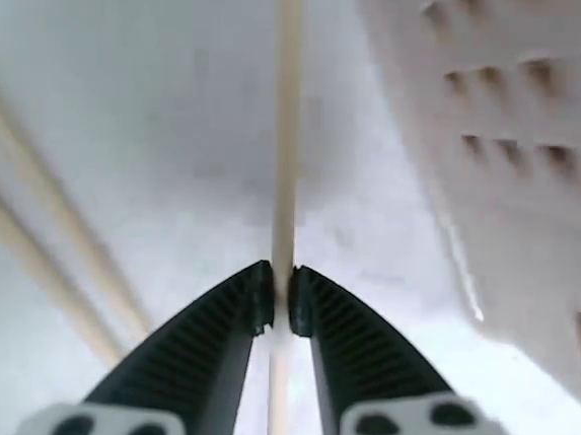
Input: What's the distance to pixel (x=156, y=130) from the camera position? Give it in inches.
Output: About 5.5 inches
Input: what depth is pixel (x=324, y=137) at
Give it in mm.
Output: About 145 millimetres
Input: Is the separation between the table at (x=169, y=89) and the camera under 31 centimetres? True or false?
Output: True
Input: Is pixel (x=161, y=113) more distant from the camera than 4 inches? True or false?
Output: True
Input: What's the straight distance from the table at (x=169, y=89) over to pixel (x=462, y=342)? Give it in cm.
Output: About 13.3 centimetres
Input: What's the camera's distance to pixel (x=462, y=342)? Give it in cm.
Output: About 16.6 centimetres
